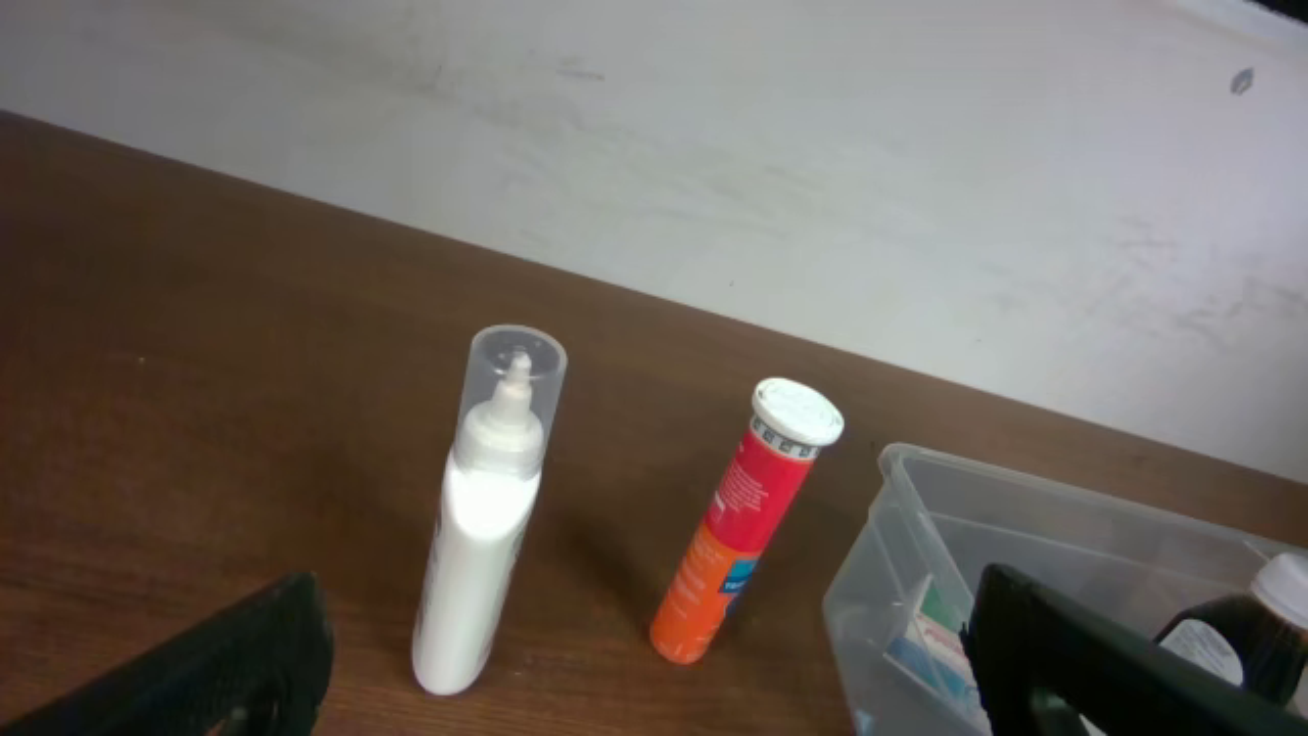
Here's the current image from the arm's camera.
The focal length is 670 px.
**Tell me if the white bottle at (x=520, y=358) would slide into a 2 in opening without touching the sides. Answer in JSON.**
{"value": true}

